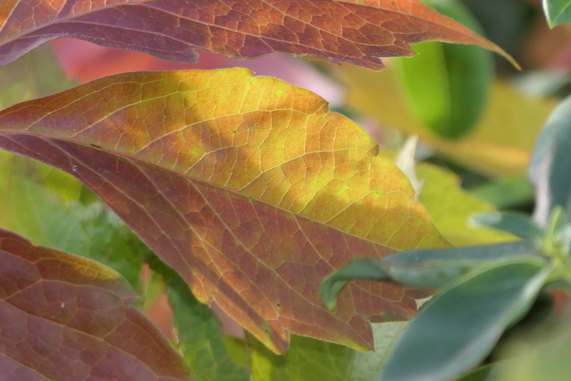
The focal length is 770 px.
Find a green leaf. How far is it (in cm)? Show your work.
Location: (449, 262)
Edge pixels: (386, 272), (536, 248)
Size in the image = √((536 − 386)² + (272 − 248)²) = 152 px
True size ≈ 2.9 cm
Depth = focal length × true size / size in the image = 770 × 2.9 / 152 = 14.7 cm
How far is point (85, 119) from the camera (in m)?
0.16
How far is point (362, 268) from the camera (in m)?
0.14
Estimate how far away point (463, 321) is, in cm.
13.8
